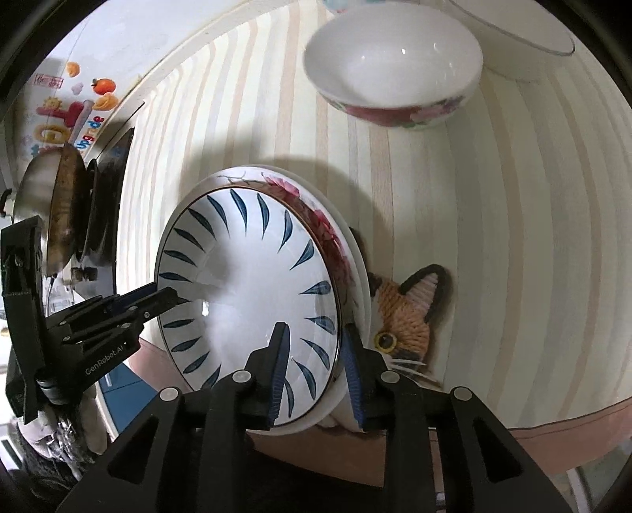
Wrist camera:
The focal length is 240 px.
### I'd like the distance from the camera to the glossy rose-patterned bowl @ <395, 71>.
approx. 5.5 inches

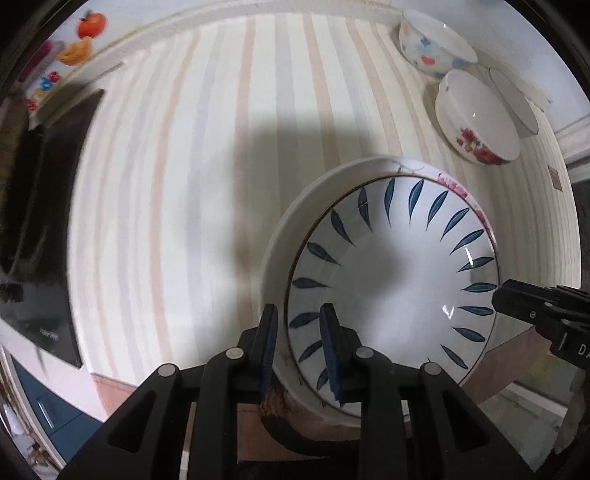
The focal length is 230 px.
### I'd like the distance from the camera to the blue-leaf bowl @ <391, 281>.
approx. 6.0 inches

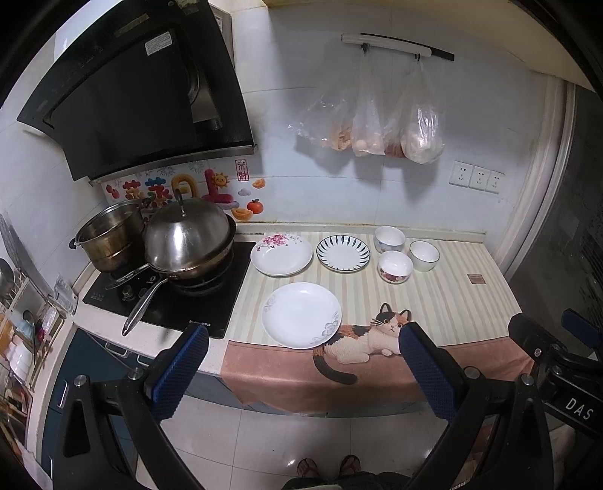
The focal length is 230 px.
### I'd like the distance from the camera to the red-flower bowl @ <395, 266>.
approx. 26.4 inches

